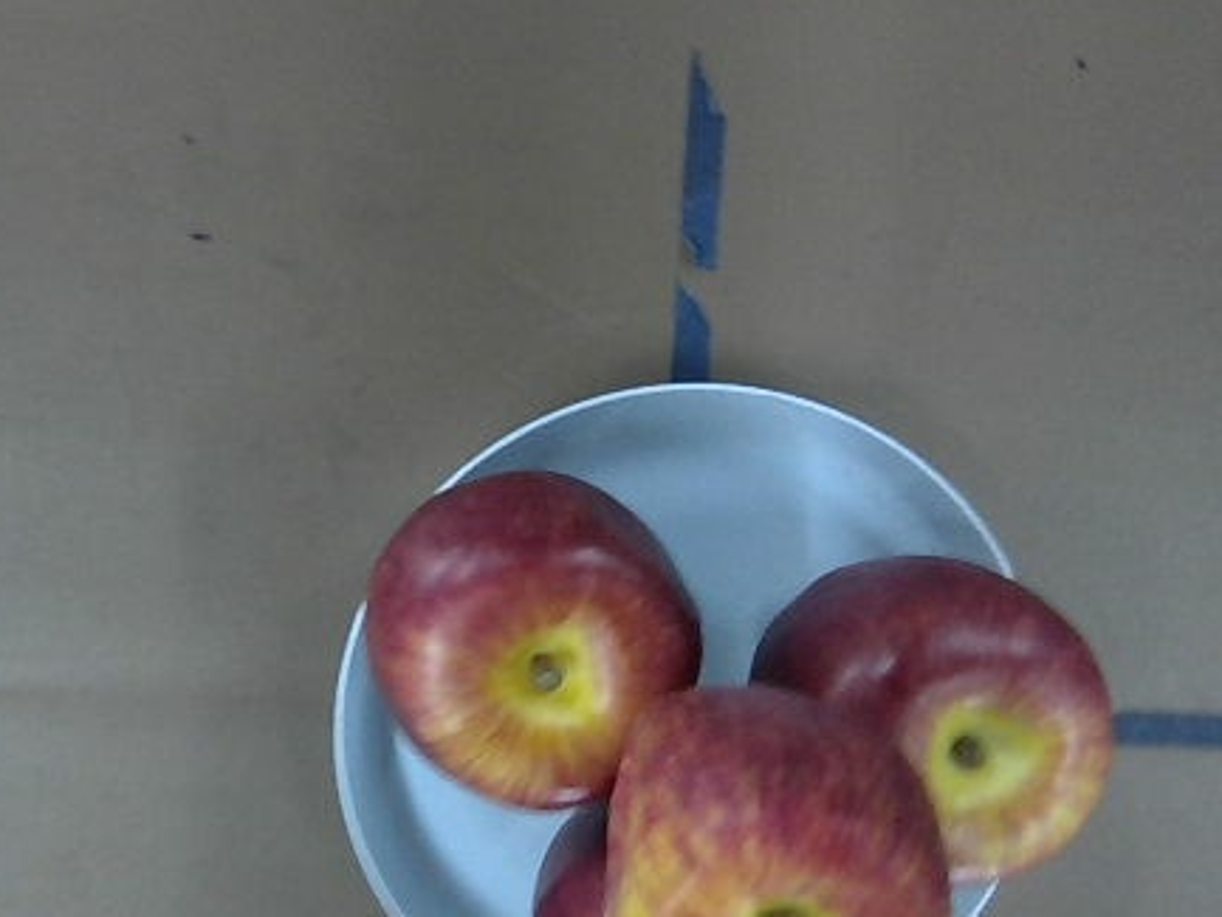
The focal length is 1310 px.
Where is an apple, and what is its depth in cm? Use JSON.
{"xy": [529, 610], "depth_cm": 27.7}
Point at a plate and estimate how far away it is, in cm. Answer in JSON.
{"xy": [769, 489], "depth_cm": 34.1}
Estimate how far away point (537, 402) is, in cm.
34.1
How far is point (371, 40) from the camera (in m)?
0.325
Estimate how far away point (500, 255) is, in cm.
33.4
